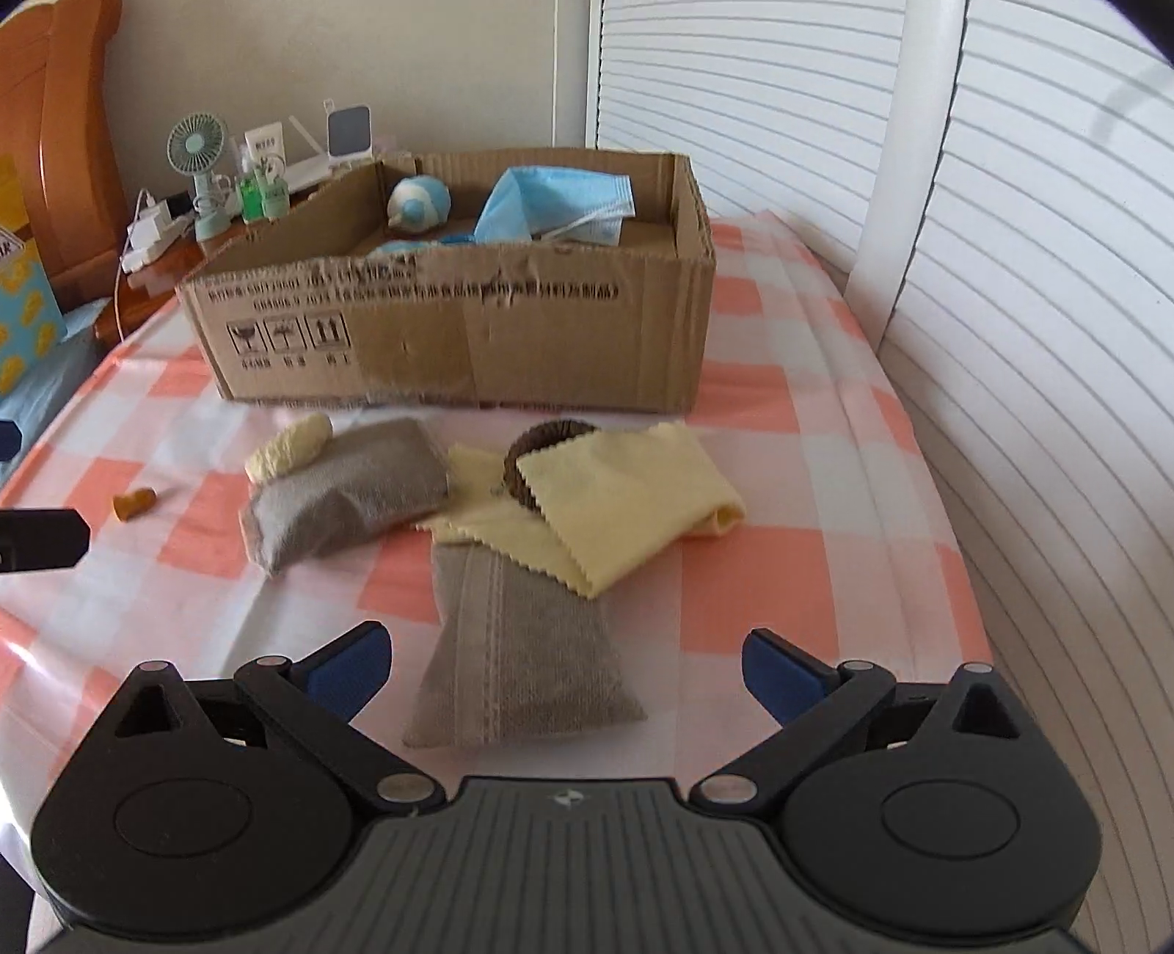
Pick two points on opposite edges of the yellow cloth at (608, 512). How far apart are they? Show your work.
Physical size ≈ 11.1 cm
Endpoints: (432, 531), (739, 498)
Apparent size = √((739 - 432)² + (531 - 498)²) = 309 px
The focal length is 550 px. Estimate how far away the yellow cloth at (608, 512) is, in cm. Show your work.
Distance = focal length · physical size / apparent size = 550 · 11.1 / 309 = 19.8 cm
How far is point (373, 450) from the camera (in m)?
0.207
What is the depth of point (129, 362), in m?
0.295
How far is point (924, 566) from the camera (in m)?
0.182
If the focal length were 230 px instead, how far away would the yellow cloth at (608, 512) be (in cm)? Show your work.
Distance = focal length · physical size / apparent size = 230 · 11.1 / 309 = 8.3 cm
